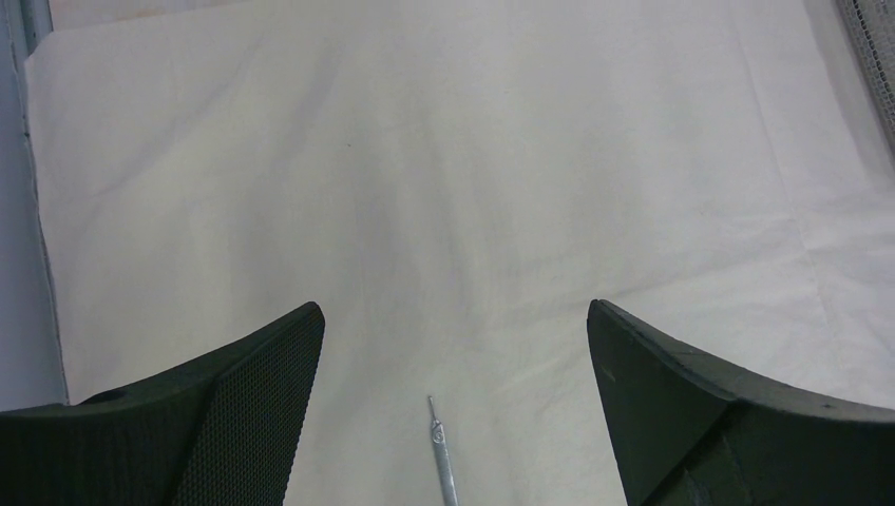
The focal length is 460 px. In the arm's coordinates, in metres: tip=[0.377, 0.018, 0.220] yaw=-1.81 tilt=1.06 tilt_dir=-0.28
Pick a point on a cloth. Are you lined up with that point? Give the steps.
Cloth: at (458, 166)
Spot straight below the gripper: (436, 327)
Error right in the picture: about 0.016 m
Error up in the picture: about 0.125 m
Picture right, in the arm's axes = (cos(yaw), sin(yaw)) = (cos(-1.81), sin(-1.81)) = (-0.237, -0.972)
Picture up, in the arm's axes = (-sin(yaw), cos(yaw)) = (0.972, -0.237)
Move = error right * picture right + error up * picture up = 0.016 * (-0.237, -0.972) + 0.125 * (0.972, -0.237) = (0.118, -0.045) m
Goal = tip + move = (0.377, 0.018) + (0.118, -0.045) = (0.495, -0.027) m
Distance to move = sqrt(0.118^2 + (-0.045)^2) = 0.126 m
Lined up (within 0.02 m)? 0.126 >= 0.02, so no
